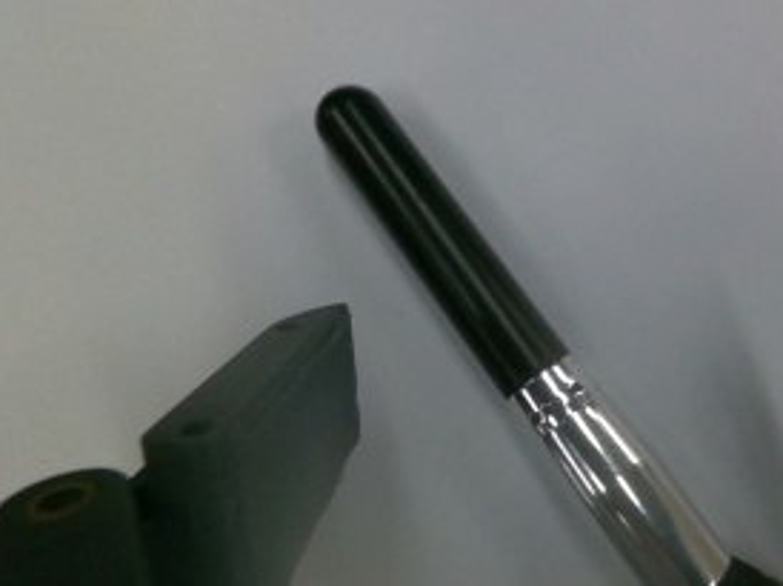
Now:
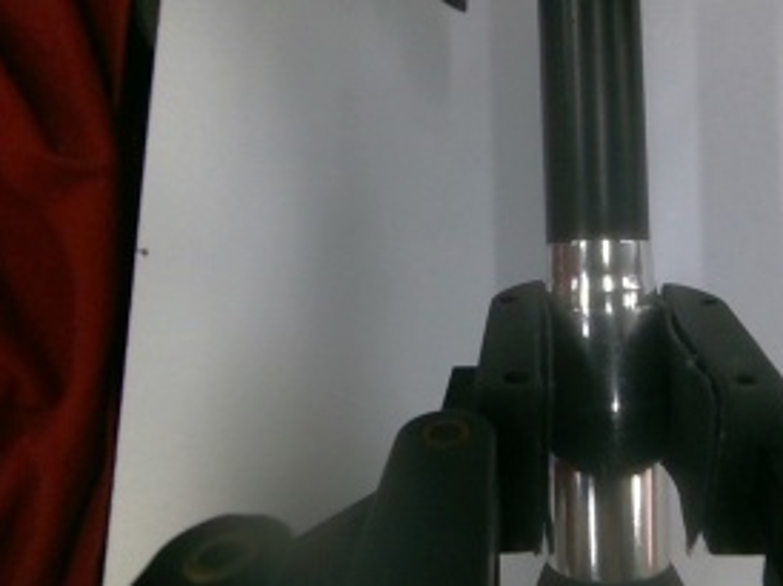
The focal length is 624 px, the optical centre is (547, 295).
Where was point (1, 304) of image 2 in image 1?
out of view
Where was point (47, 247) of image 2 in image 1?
out of view
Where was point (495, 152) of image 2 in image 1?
out of view
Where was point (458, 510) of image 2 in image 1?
on the gripper
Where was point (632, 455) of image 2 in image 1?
moved
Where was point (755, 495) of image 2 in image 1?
on the gripper
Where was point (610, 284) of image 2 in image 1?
moved
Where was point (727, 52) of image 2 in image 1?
out of view
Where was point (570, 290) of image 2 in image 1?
moved
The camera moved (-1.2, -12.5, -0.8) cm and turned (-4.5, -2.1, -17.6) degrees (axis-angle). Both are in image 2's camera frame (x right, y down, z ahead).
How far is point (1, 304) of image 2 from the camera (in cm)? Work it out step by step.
In image 1: out of view, so can't triangulate
Depth by eye ≈ 20.8 cm
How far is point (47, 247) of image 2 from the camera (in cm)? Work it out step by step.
In image 1: out of view, so can't triangulate
Depth by eye ≈ 21.3 cm
